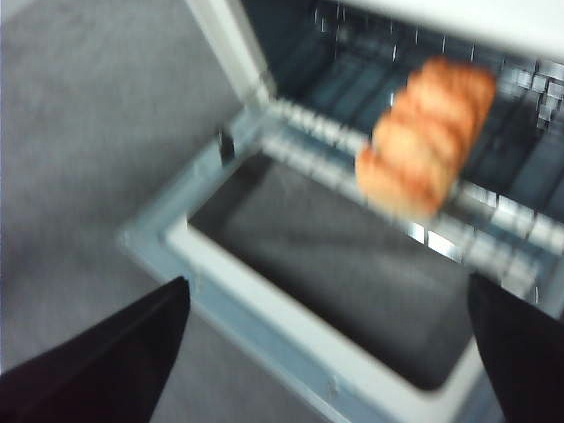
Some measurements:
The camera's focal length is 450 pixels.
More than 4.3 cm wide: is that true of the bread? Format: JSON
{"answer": true}
